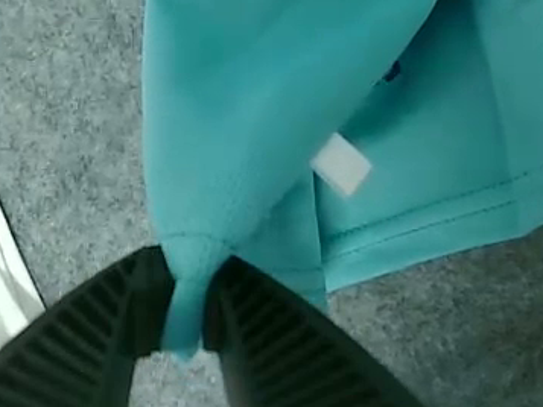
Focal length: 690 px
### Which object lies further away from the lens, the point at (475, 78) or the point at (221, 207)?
The point at (475, 78).

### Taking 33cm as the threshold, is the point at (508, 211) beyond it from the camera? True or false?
False.

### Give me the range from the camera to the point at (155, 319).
12.1cm.

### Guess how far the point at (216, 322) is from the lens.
12.0cm.

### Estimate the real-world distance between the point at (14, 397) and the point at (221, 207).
5.4cm.

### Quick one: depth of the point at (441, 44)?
19.9cm.

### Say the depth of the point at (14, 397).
9.1cm.

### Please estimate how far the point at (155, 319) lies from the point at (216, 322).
1.1cm.

